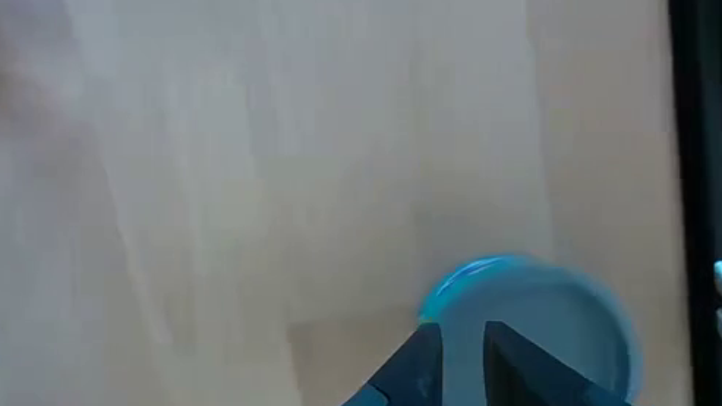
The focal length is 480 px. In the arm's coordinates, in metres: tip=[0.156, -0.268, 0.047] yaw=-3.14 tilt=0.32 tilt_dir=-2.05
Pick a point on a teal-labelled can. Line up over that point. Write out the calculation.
Teal-labelled can: at (507, 289)
Going straight down, the gripper lands at: (418, 305)
Error right in the image ≈ 0.027 m
Error up in the image ≈ 0.007 m
Image right, in the arm's axes = (cos(yaw), sin(yaw)) = (cos(-3.14), sin(-3.14)) = (-1.000, -0.002)
Image up, in the arm's axes = (-sin(yaw), cos(yaw)) = (0.002, -1.000)
Move = error right × image right + error up × image up = 0.027 × (-1.000, -0.002) + 0.007 × (0.002, -1.000) = (-0.027, -0.007) m
Goal = tip + move = (0.156, -0.268) + (-0.027, -0.007) = (0.129, -0.275) m
Length of the move = √((-0.027)² + (-0.007)²) = 0.028 m
Lined up to begin with (within 0.02 m)? 0.028 ≥ 0.02, so no
